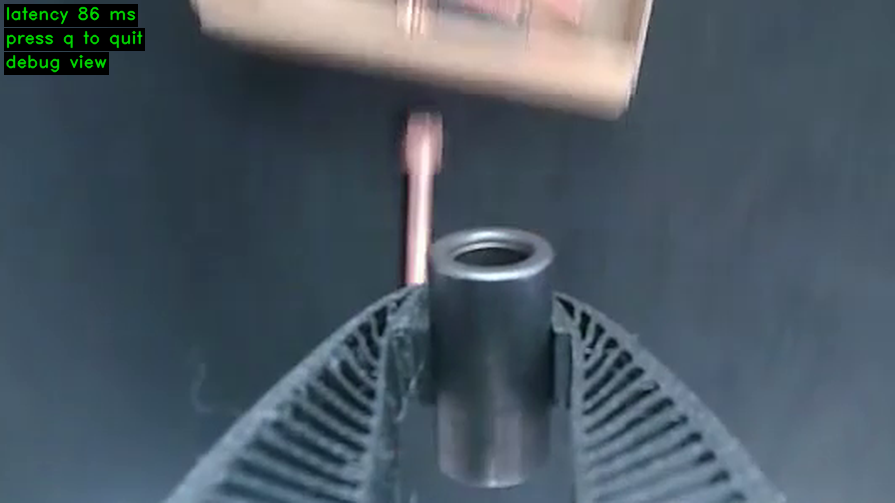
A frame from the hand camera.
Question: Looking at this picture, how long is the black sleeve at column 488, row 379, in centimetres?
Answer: approximately 4.2 centimetres

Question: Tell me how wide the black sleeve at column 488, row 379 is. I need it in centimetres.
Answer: approximately 2.0 centimetres

